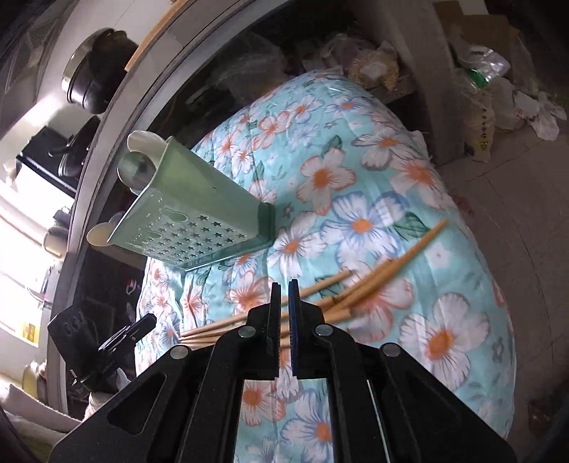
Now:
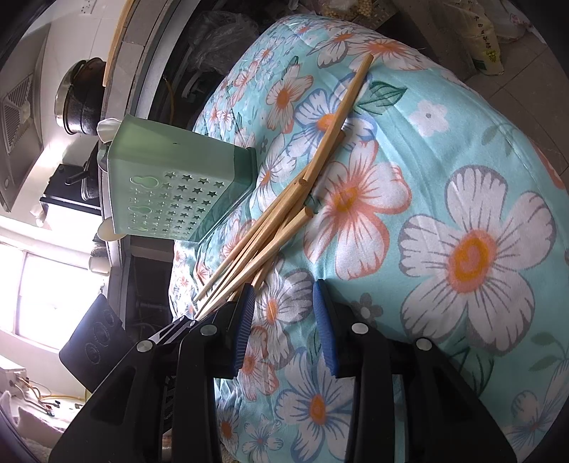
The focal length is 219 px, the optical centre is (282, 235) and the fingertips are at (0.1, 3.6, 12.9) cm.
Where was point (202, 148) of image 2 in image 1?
[237, 199]
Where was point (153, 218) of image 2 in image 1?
[157, 243]
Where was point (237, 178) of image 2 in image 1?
[258, 234]
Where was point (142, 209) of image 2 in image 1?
[152, 233]
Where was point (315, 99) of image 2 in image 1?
[356, 201]
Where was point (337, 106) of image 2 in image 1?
[375, 218]
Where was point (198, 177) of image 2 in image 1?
[227, 226]
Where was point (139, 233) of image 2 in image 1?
[131, 248]
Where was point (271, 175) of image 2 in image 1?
[298, 247]
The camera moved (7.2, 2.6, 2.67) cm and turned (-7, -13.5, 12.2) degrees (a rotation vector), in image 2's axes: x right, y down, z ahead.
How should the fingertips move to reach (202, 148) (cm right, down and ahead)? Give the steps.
Same point in image 1: (237, 199)
Lens distortion: too large to triangulate
Depth by eye ≈ 19.2 cm
Right of the camera ≈ -7.8 cm
Down from the camera ≈ -8.5 cm
Offset = (right, down, depth) − fingertips = (-7.8, -8.5, 19.2) − (0.1, 3.6, 12.9) = (-7.9, -12.1, 6.3) cm
Is that point where the fingertips would close? no
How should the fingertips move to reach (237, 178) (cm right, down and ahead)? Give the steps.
Same point in image 1: (258, 234)
Lens distortion: small
Without the rotation = (258, 234) rotated by (7, 13.5, -12.2) degrees = (307, 207)
Parallax in x = 307 − 237 = 70 px
Pixels from centre = 307 − 282 = 25 px
Depth = (focal length × move right − pixels from centre × move ahead) ÷ parallax = (219 × 7.2 − 25 × 2.67) ÷ 70 = (1576.8 − 66.75) ÷ 70 = 1510.05 ÷ 70 = 21.6 cm
Right of the camera ≈ -4.6 cm
Down from the camera ≈ -5.8 cm
Offset = (right, down, depth) − fingertips = (-4.6, -5.8, 21.6) − (0.1, 3.6, 12.9) = (-4.7, -9.4, 8.7) cm
Is that point where the fingertips would close? no
